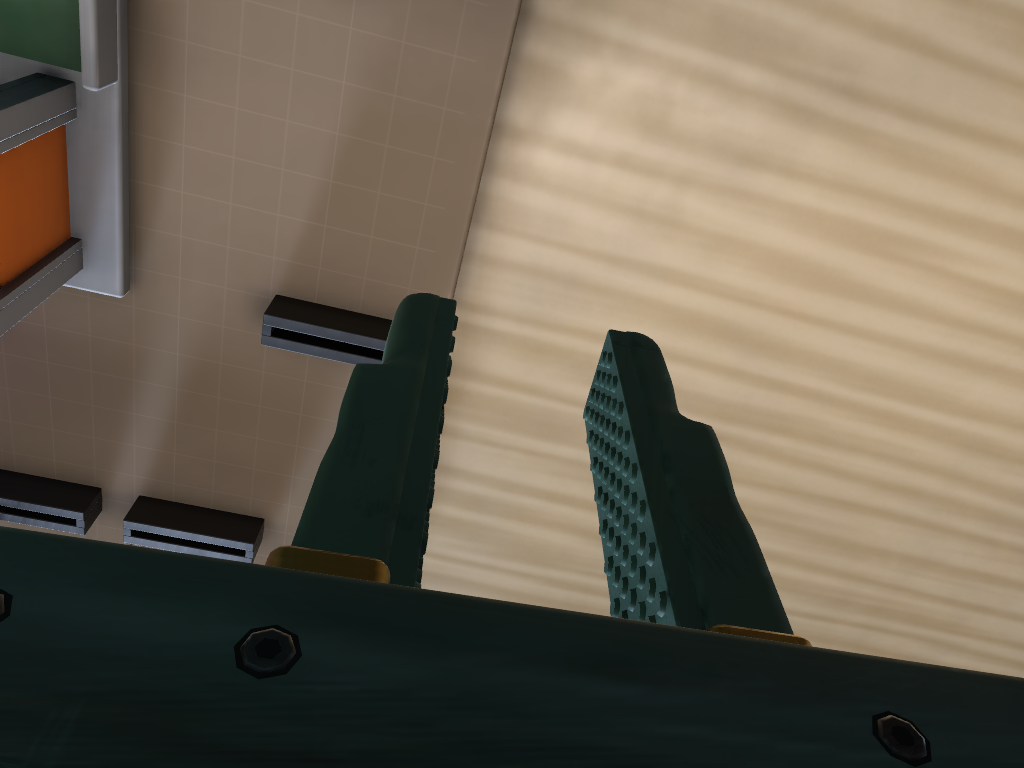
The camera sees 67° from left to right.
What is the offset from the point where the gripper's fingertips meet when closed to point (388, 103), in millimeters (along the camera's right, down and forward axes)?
(-51, -105, 154)

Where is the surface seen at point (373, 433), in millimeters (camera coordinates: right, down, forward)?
(-19, 7, 104)

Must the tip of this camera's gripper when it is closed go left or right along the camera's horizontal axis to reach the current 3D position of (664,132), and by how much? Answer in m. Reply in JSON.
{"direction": "right", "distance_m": 0.061}

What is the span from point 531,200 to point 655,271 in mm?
66

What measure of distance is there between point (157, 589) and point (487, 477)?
360mm

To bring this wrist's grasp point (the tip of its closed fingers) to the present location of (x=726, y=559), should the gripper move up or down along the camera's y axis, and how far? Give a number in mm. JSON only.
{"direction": "down", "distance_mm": 27}

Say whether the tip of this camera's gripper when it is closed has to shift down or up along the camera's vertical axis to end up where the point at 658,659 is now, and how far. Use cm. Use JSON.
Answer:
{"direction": "down", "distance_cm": 2.8}

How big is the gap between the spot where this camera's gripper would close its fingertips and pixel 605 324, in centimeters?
22.2

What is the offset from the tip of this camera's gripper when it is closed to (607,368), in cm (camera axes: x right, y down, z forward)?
(1.6, 0.2, -0.9)

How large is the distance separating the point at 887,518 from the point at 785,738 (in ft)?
1.37

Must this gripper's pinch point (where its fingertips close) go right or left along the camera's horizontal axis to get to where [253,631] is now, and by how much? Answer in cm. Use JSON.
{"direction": "left", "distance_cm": 2.2}

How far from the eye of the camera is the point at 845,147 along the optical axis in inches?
12.82

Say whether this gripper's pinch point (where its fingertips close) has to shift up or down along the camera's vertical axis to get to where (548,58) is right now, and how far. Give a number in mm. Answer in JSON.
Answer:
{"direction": "up", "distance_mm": 124}

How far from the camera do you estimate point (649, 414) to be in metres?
0.12

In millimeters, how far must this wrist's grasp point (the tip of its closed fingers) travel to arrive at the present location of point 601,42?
203

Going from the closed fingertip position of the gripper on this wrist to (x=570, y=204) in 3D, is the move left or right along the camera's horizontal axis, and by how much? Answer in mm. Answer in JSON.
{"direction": "right", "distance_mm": 23}

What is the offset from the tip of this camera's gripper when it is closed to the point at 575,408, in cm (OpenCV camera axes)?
(3.0, 1.8, 24.2)

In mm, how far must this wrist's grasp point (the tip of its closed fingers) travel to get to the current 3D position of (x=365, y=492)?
65

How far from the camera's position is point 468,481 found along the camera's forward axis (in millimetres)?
420

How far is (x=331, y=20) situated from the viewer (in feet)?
0.95
